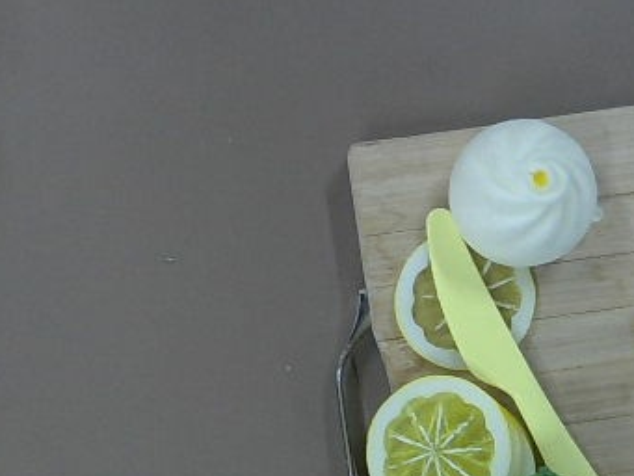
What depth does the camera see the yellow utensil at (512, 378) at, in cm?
34.5
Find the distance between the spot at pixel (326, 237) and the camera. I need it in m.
0.378
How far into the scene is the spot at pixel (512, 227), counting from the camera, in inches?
13.0
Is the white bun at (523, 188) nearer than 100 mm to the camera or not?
No.
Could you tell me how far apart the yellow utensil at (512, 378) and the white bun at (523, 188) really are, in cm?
7.8
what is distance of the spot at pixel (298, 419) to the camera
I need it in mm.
367
